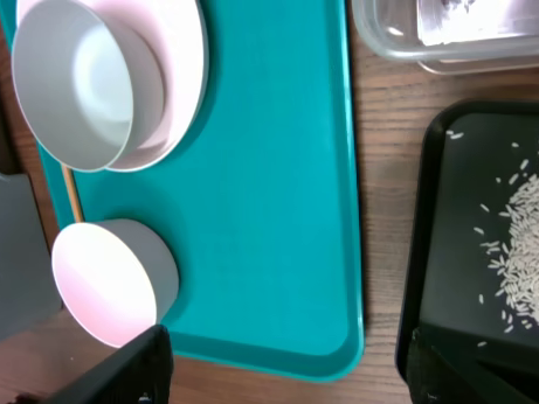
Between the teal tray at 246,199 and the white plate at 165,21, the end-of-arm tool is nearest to the teal tray.
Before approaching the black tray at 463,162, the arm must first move 107mm to the right and 0mm up.
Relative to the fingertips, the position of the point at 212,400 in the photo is lower.
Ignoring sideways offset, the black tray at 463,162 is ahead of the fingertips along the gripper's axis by 152mm.
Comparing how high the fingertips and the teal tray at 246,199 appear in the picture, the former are lower.
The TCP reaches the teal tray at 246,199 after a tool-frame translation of 34mm to the left, 47mm down and 205mm forward.
